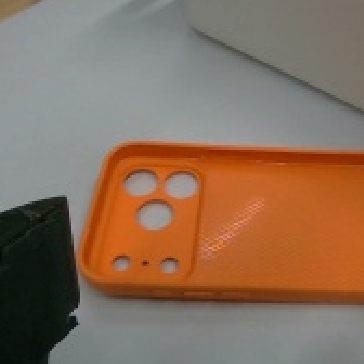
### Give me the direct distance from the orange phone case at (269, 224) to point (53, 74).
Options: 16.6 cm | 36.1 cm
16.6 cm

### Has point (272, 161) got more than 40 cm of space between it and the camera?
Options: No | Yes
No

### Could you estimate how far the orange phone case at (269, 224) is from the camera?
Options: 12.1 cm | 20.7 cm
20.7 cm

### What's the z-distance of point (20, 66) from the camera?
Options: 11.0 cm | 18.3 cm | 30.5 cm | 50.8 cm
30.5 cm

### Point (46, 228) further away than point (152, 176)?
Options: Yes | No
No

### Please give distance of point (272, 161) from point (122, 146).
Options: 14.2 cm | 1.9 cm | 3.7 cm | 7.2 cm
7.2 cm

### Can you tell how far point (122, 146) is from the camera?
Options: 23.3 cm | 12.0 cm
23.3 cm

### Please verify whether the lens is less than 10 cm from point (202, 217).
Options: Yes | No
No

